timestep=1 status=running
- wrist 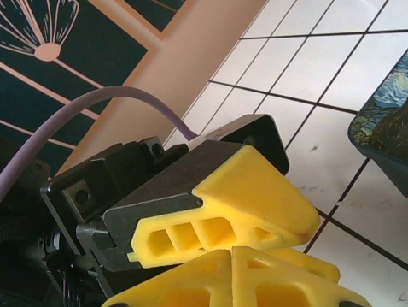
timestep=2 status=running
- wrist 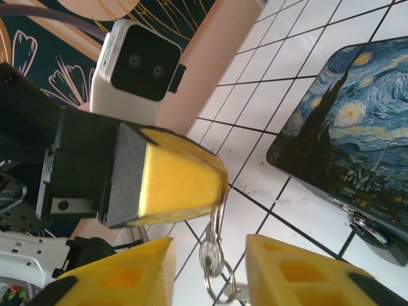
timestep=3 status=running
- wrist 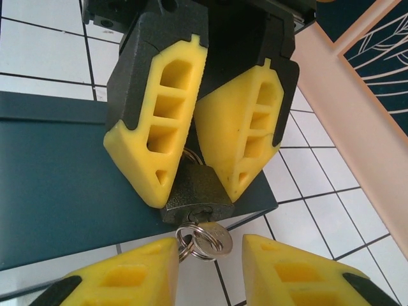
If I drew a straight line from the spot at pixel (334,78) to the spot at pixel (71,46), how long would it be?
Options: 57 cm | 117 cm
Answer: 57 cm
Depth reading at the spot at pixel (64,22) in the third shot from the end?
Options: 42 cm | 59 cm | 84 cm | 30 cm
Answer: 59 cm
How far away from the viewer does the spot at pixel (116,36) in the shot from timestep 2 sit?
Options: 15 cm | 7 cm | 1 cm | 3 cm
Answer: 15 cm
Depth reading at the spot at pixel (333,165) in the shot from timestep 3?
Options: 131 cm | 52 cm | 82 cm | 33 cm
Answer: 52 cm
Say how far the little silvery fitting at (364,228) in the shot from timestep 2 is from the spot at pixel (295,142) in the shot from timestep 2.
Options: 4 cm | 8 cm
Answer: 8 cm
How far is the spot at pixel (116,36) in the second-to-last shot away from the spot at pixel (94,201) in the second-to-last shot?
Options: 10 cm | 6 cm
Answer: 10 cm
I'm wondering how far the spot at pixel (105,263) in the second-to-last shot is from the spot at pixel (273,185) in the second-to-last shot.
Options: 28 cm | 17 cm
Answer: 28 cm
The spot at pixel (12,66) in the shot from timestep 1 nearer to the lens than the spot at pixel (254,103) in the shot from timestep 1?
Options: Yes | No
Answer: No
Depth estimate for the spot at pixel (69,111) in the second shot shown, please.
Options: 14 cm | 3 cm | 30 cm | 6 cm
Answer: 14 cm
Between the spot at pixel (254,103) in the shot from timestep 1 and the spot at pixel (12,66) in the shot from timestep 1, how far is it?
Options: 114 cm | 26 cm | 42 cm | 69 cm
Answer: 42 cm
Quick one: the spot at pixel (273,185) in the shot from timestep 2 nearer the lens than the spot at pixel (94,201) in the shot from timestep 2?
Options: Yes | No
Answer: No
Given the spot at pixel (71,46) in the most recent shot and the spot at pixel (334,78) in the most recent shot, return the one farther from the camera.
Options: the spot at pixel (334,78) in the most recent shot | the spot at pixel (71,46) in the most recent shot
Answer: the spot at pixel (334,78) in the most recent shot
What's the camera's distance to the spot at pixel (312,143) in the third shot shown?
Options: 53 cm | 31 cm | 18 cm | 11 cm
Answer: 53 cm
